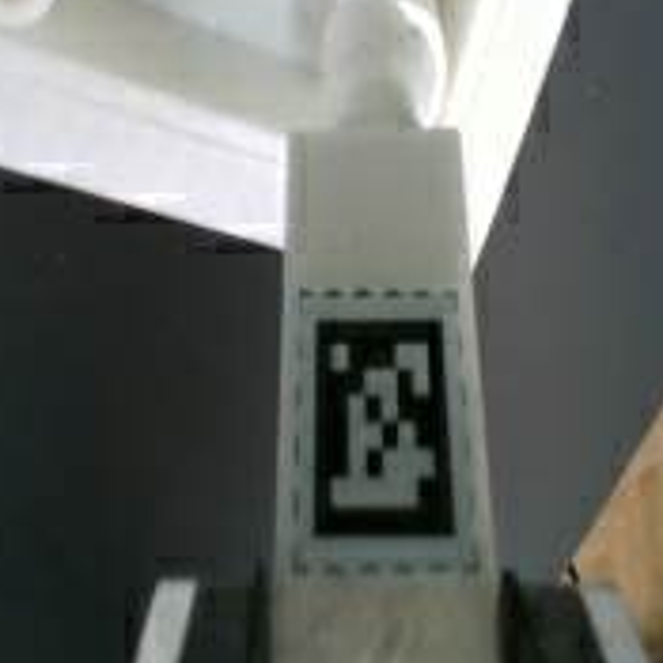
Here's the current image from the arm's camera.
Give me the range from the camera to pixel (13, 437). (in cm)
The depth is 28.2 centimeters.
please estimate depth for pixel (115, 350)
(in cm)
It's roughly 26.5 centimeters from the lens.
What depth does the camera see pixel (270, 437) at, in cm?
29.7 centimeters or so.
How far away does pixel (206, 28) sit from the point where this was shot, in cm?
Approximately 20.2 centimeters.
